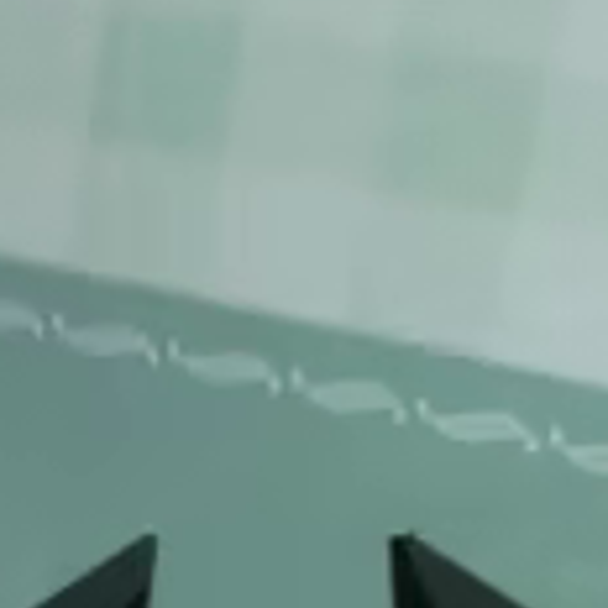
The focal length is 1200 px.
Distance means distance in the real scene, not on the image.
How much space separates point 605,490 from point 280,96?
134 mm

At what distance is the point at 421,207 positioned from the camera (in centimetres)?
31.6

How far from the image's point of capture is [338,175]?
32.0 centimetres

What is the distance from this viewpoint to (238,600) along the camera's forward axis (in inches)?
13.49

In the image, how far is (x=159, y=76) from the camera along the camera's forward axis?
32.7 centimetres

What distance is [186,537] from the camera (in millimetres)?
344

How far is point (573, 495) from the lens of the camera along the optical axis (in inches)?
12.44

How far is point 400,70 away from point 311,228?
47mm

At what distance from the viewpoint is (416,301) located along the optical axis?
32.0 centimetres

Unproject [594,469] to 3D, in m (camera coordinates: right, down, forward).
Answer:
(0.076, 0.043, 0.314)

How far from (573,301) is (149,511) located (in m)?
0.13

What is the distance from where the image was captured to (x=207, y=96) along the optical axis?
1.067ft

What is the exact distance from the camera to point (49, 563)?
1.168 feet

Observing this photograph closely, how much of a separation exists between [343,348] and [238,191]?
0.05 metres

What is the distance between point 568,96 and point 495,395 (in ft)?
0.26

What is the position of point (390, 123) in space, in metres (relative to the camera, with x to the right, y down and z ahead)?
(0.022, -0.047, 0.315)

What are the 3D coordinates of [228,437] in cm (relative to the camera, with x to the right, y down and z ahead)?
(-2.1, 3.8, 33.7)
